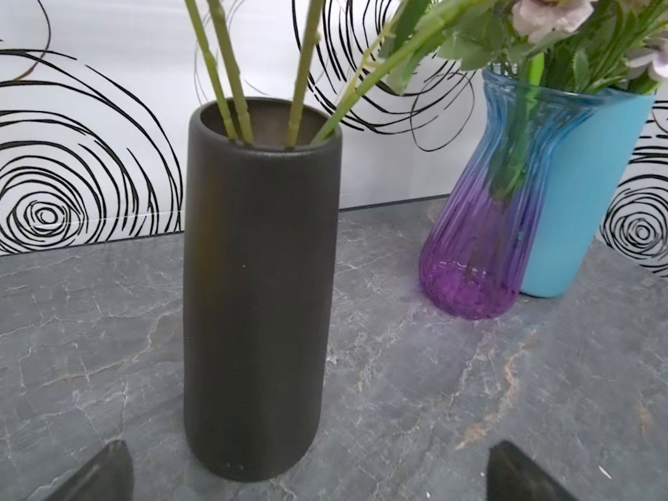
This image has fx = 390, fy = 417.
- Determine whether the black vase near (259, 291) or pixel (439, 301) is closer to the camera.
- The black vase near (259, 291).
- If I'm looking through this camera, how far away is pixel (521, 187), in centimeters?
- About 36.2 centimeters.
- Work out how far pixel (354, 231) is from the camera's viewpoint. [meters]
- About 0.529 meters.
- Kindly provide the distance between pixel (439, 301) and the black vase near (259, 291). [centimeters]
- About 28.9 centimeters.
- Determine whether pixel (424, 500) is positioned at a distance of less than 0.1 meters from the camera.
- No.
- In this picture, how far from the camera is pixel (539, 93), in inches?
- About 12.0 inches.
